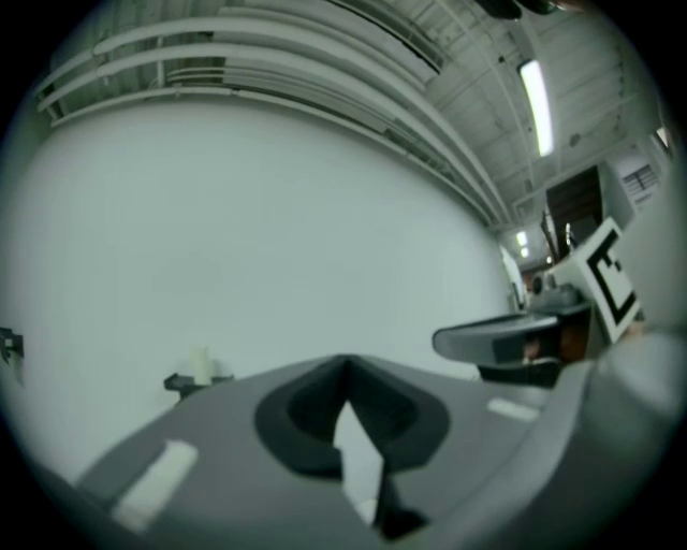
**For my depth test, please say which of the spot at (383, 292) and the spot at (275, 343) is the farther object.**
the spot at (383, 292)

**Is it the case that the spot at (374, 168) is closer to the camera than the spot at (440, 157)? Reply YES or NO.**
YES

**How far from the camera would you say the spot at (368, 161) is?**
96.0 cm

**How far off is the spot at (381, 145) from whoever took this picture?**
115.6 cm

